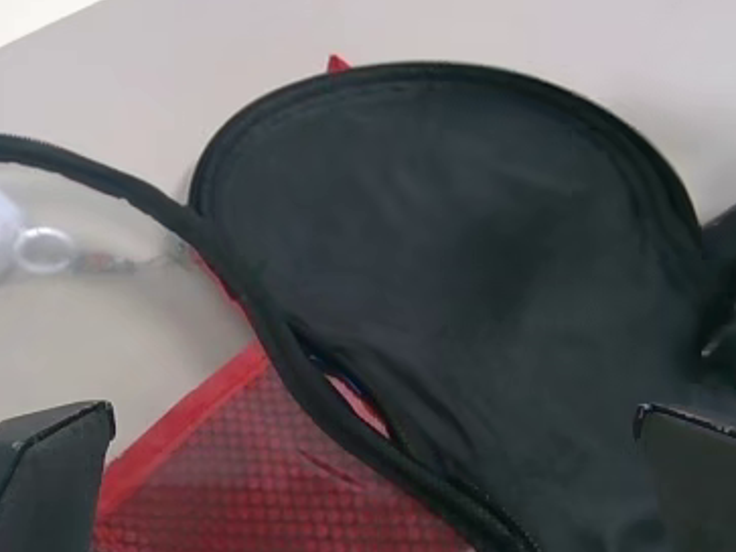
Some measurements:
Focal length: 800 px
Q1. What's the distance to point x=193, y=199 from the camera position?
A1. Close to 27.2 centimeters.

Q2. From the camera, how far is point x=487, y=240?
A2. Maybe 27.6 centimeters.

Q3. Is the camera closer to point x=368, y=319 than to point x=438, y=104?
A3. yes

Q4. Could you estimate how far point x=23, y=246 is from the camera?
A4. Roughly 24.5 centimeters.

